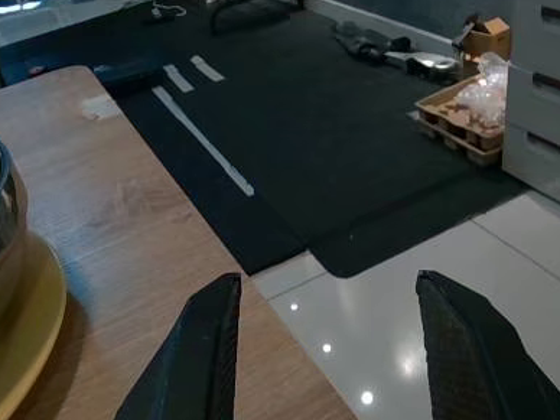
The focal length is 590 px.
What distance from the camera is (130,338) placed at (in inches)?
9.60

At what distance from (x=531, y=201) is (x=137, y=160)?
1152 mm

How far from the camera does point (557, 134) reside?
4.013ft

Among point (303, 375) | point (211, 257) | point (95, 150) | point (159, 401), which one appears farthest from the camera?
point (95, 150)

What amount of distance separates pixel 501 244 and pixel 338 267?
342mm

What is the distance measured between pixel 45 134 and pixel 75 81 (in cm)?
10.7

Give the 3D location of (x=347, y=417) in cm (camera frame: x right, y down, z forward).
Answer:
(2.3, 7.1, 20.1)

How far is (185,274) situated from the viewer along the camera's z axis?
275mm

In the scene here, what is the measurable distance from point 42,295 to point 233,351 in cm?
19.2

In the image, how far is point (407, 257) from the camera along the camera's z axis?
4.090 ft

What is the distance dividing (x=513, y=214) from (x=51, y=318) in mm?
1224

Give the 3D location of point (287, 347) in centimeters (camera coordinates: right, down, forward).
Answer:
(0.3, 5.4, 23.1)

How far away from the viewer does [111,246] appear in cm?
30.5

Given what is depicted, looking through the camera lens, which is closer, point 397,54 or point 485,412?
point 485,412

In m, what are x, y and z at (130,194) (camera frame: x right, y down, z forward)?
(-0.089, -0.009, 0.348)

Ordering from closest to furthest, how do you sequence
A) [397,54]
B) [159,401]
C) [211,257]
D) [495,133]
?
[159,401] → [211,257] → [495,133] → [397,54]

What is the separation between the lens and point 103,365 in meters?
0.233

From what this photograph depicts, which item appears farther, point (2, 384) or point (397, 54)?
point (397, 54)

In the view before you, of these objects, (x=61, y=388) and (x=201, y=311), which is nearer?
(x=201, y=311)

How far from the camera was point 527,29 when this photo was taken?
1192 millimetres

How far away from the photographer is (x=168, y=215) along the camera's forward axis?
32.3 cm

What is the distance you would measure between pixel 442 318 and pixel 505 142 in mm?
1371

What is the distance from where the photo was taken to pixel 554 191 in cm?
128.4
